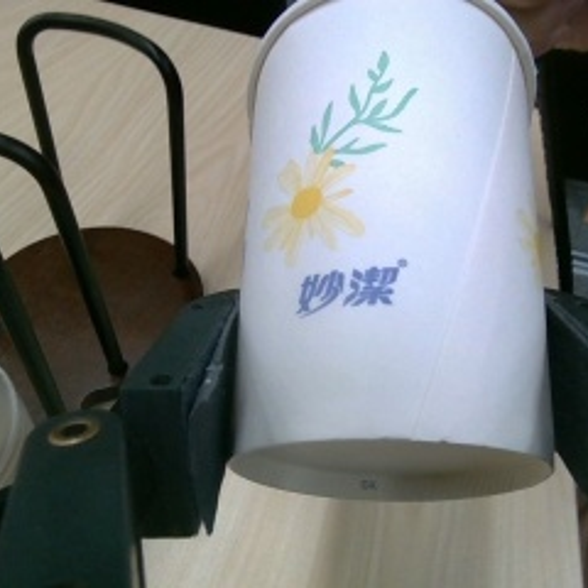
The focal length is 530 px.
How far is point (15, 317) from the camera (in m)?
0.15
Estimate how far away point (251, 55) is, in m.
0.49
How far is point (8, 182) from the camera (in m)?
0.33
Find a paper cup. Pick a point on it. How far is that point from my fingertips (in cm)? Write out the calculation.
Where the fingertips would meet: pixel (381, 329), depth ≈ 11.4 cm
Paper cup: pixel (390, 405), depth ≈ 6.7 cm
Forward = object depth − fingertip depth = 6.7 − 11.4 = -4.7 cm
Right of the fingertips ≈ -0.3 cm
Down from the fingertips ≈ 0.7 cm
Distance = √(forward² + right² + down²) = √((-4.7)² + (-0.3)² + 0.7²) = 4.8 cm
